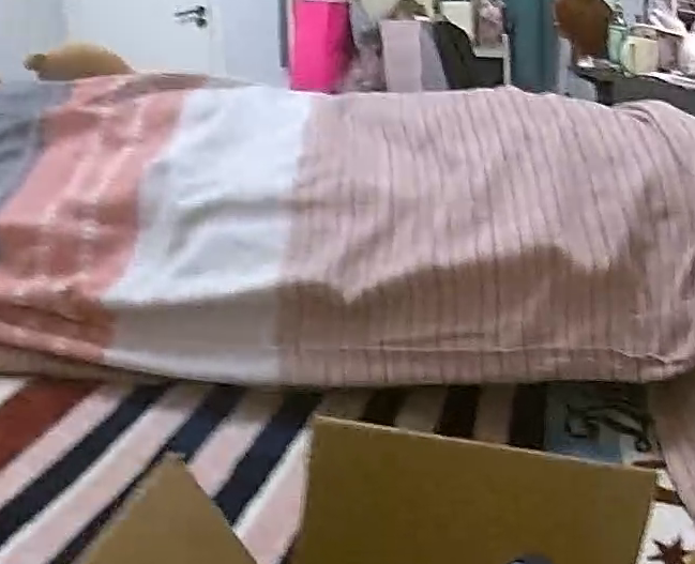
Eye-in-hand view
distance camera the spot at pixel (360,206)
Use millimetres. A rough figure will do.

572mm.

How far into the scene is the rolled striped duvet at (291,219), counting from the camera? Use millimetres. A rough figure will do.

573mm.

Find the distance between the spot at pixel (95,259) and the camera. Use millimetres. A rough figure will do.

599mm.

